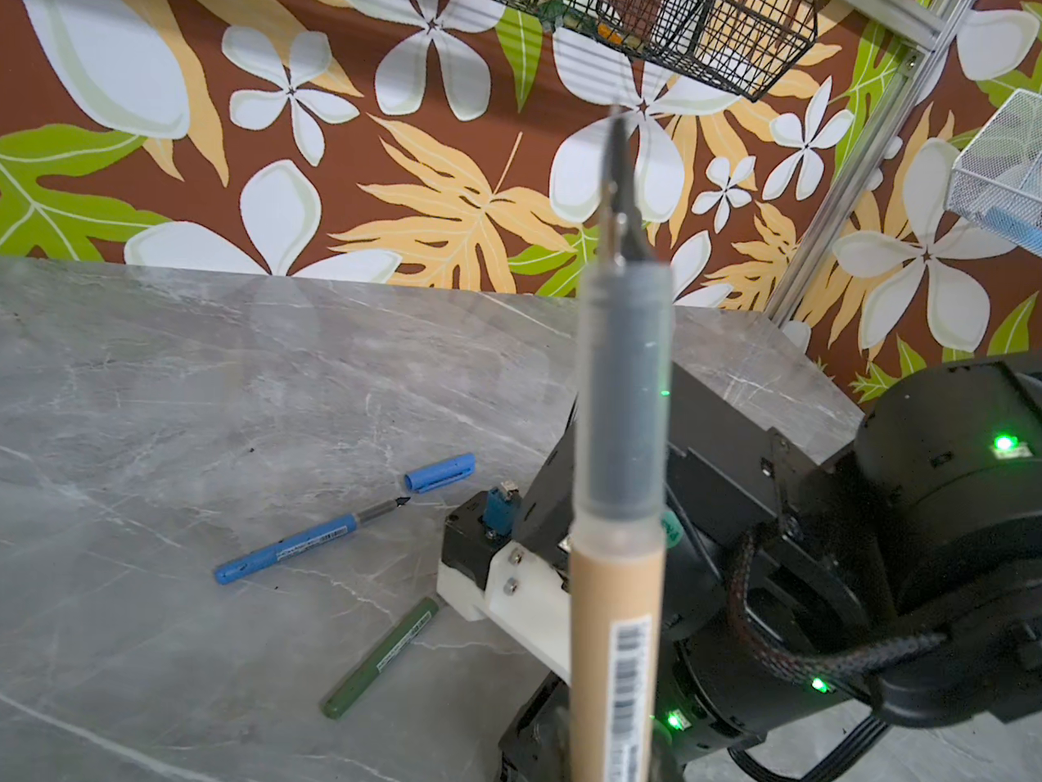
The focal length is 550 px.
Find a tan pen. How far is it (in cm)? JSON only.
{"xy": [625, 283], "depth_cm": 5.3}
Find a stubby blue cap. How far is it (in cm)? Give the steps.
Position in the image: (456, 467)
Opposite edges: (404, 486), (474, 462)
Apparent size = √((474 − 404)² + (486 − 462)²) = 74 px
Real size ≈ 5.6 cm
Depth = focal length × real size ÷ apparent size = 550 × 5.6 ÷ 74 = 41.6 cm
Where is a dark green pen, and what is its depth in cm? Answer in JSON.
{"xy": [423, 611], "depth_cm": 34.0}
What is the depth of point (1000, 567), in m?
0.13
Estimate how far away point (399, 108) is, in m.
0.49
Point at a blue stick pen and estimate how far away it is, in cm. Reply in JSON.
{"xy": [341, 526], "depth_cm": 36.2}
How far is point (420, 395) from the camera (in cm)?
48.6
